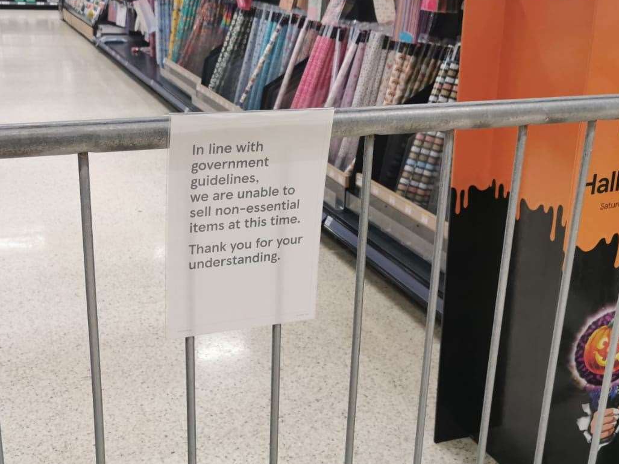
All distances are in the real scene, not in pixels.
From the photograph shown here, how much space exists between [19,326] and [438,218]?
1.99 meters

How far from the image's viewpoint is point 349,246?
3.49m

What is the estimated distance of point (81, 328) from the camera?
9.13 ft

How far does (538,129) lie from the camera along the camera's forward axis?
1.77 metres

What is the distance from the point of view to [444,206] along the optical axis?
1331 mm

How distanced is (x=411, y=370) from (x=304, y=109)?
167 centimetres

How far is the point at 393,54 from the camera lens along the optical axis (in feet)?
11.2

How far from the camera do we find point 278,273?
1224 millimetres

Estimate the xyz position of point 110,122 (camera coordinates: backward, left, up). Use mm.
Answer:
(-1038, 275, 152)

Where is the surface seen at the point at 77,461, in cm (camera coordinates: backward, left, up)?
(-208, 64, -63)

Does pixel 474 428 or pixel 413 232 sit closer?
pixel 474 428

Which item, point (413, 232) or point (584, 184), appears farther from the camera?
point (413, 232)

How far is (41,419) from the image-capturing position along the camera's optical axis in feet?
7.38

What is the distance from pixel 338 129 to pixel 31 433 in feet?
4.98

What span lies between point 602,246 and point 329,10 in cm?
248

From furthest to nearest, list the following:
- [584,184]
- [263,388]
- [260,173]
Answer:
1. [263,388]
2. [584,184]
3. [260,173]

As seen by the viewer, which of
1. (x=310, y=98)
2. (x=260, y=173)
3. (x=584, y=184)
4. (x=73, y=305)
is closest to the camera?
(x=260, y=173)

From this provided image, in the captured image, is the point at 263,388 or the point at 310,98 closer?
the point at 263,388

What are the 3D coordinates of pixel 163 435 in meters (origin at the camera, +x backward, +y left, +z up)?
(-2.21, 0.43, -0.59)

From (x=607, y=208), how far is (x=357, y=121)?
78cm

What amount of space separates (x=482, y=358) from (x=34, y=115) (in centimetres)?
512

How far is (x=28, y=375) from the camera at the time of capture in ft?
8.09

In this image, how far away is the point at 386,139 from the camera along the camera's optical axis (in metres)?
3.35
